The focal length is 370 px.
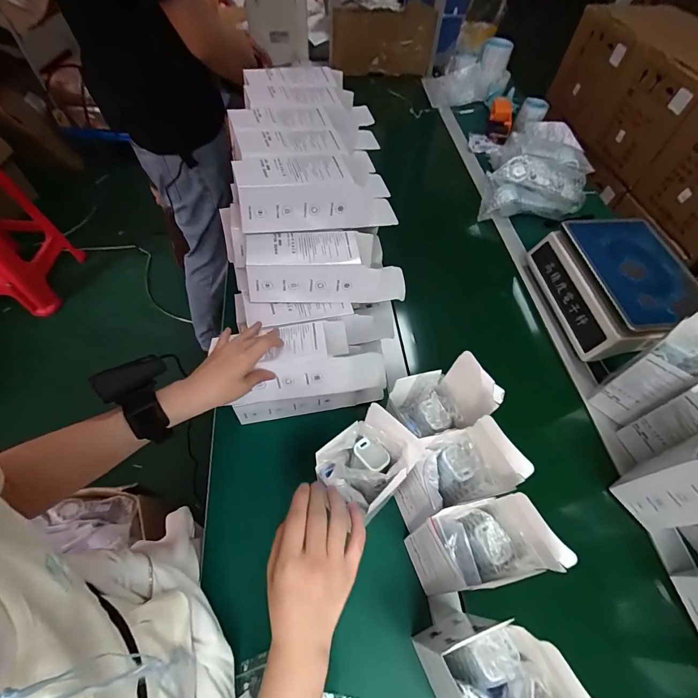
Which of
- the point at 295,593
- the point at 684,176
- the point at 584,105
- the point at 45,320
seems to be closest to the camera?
the point at 295,593

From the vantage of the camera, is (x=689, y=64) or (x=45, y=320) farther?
(x=45, y=320)

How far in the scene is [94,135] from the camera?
6.197 feet

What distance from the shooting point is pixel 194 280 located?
48.81 inches

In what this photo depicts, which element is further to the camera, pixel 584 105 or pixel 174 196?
pixel 584 105

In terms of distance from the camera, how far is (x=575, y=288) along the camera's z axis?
0.71m

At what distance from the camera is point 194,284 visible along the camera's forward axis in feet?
4.12

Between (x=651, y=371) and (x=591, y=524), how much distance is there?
13.02 inches

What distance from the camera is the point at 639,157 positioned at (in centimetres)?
135.9

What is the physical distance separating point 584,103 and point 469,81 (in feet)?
1.98

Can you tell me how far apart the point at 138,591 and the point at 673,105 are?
1791 mm

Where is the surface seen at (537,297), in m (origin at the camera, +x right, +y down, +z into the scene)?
(0.415, -0.113, 0.806)

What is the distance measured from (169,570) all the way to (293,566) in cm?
19.4

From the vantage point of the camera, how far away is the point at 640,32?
1202mm

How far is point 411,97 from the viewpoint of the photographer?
3.842ft

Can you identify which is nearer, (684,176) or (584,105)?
(684,176)

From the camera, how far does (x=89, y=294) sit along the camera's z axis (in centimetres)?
164.0

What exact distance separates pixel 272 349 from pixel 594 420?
58.7 cm

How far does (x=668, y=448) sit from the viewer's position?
53.7cm

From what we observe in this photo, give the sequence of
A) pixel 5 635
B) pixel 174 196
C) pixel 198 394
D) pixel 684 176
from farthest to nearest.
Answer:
pixel 684 176
pixel 174 196
pixel 198 394
pixel 5 635

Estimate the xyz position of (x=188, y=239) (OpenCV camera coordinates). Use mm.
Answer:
(-495, -339, 1127)

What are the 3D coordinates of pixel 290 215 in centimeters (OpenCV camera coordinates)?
(-8.3, -19.0, 52.4)

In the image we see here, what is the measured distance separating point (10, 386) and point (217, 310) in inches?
43.01
